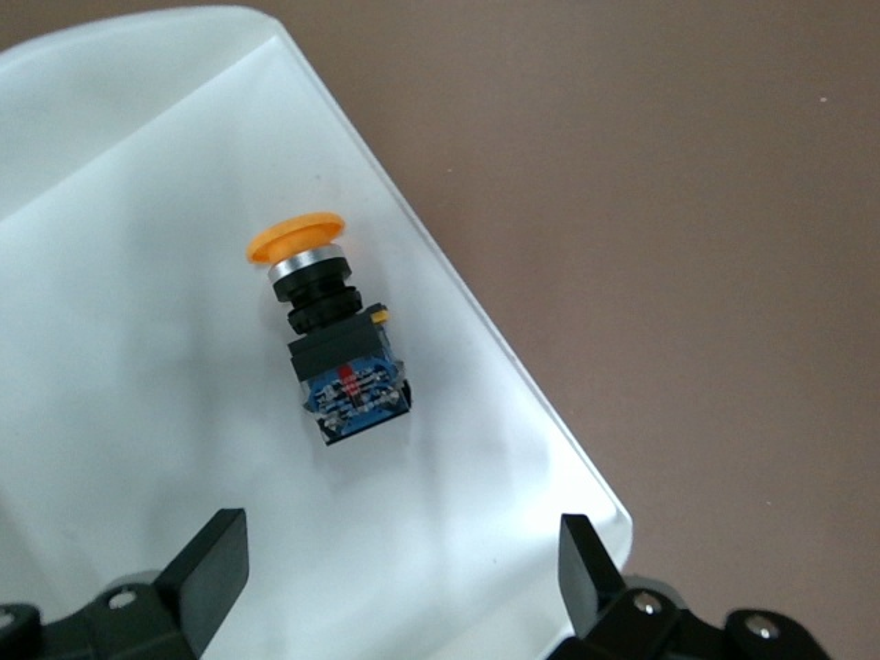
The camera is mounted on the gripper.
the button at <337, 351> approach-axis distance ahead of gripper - 32 mm.
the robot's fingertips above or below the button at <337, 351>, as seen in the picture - Below.
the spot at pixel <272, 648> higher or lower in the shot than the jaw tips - Lower.
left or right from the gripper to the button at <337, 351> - Left.
